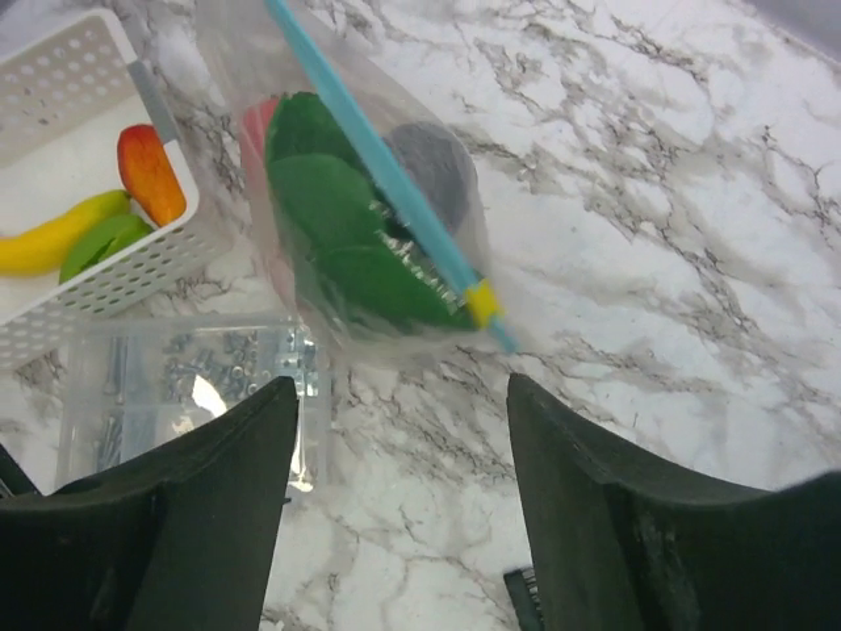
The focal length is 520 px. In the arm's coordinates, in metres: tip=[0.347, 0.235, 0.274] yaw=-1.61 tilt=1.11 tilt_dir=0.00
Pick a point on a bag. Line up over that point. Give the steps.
Bag: pixel (346, 263)
Going straight down, the gripper lands at: (446, 422)
Gap right in the picture ~ -0.028 m
Gap up in the picture ~ 0.053 m
Picture right, in the arm's axes = (cos(yaw), sin(yaw)) = (cos(-1.61), sin(-1.61)) = (-0.039, -0.999)
Picture up, in the arm's axes = (-sin(yaw), cos(yaw)) = (0.999, -0.039)
Move = gap right * picture right + gap up * picture up = -0.028 * (-0.039, -0.999) + 0.053 * (0.999, -0.039) = (0.054, 0.026) m
New position = tip + move = (0.347, 0.235) + (0.054, 0.026) = (0.401, 0.261) m
Length of the move = sqrt(0.054**2 + 0.026**2) = 0.060 m
Lined up to begin with (within 0.02 m)? 0.060 >= 0.02, so no
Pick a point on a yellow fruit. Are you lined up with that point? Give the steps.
Yellow fruit: pixel (33, 253)
Going straight down, the gripper lands at: (446, 422)
Gap right in the picture ~ -0.340 m
Gap up in the picture ~ 0.140 m
Picture right, in the arm's axes = (cos(yaw), sin(yaw)) = (cos(-1.61), sin(-1.61)) = (-0.039, -0.999)
Picture up, in the arm's axes = (-sin(yaw), cos(yaw)) = (0.999, -0.039)
Move = gap right * picture right + gap up * picture up = -0.340 * (-0.039, -0.999) + 0.140 * (0.999, -0.039) = (0.153, 0.334) m
New position = tip + move = (0.347, 0.235) + (0.153, 0.334) = (0.500, 0.569) m
Length of the move = sqrt(0.153**2 + 0.334**2) = 0.367 m
Lined up (within 0.02 m)? 0.367 >= 0.02, so no
